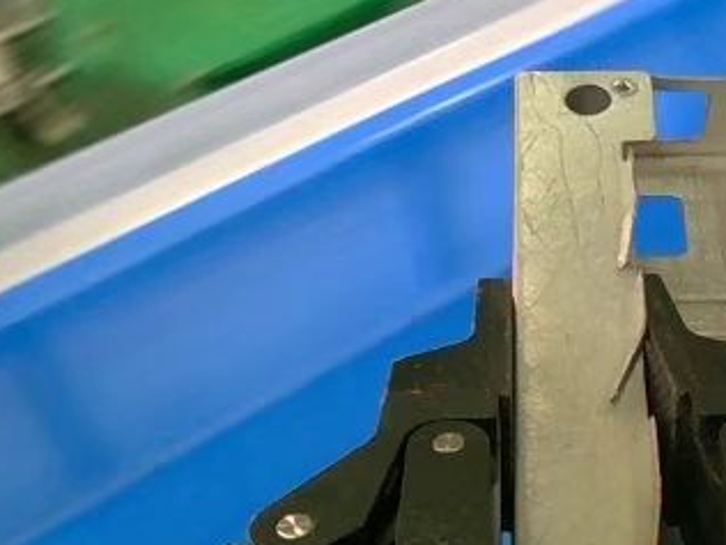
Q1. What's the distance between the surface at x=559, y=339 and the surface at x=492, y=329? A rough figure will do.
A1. approximately 1 cm

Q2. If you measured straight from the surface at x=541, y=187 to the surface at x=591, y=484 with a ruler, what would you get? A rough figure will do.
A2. approximately 6 cm

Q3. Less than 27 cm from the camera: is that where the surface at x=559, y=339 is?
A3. yep

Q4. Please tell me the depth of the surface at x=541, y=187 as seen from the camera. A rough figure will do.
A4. approximately 17 cm

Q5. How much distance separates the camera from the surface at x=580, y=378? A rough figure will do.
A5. approximately 15 cm

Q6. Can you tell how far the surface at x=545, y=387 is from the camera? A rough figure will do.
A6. approximately 15 cm

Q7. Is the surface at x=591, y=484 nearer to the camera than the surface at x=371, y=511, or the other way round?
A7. the surface at x=371, y=511

